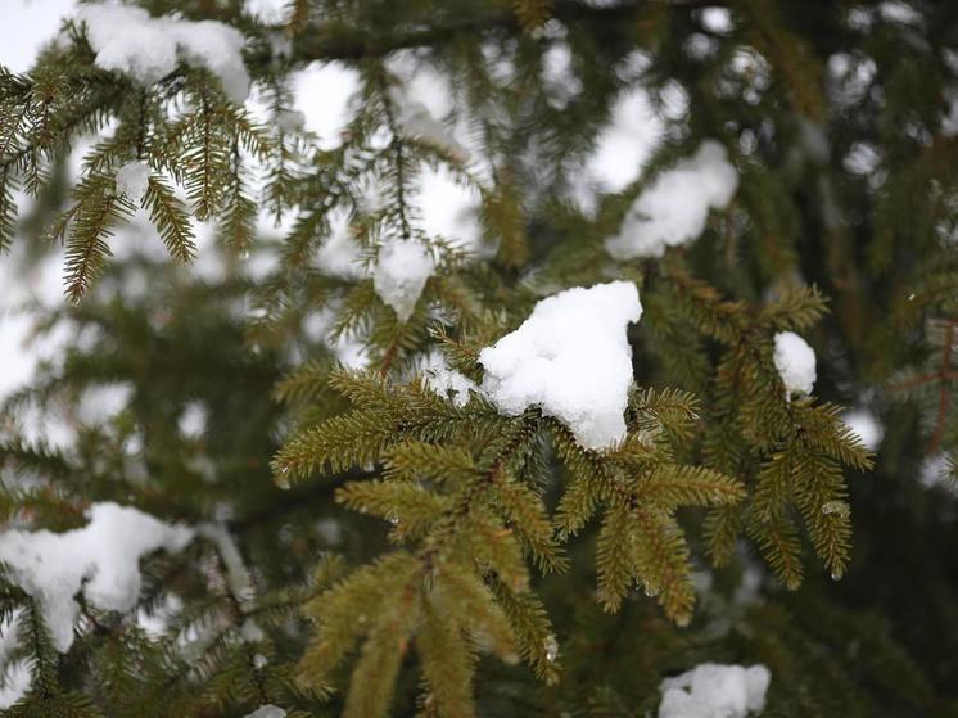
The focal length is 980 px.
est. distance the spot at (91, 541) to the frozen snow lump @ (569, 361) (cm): 34.3
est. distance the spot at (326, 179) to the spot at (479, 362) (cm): 18.8
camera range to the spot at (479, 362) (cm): 45.2
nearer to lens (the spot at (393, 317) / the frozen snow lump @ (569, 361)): frozen snow lump @ (569, 361)
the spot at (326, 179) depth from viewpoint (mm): 577
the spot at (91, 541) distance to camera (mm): 609
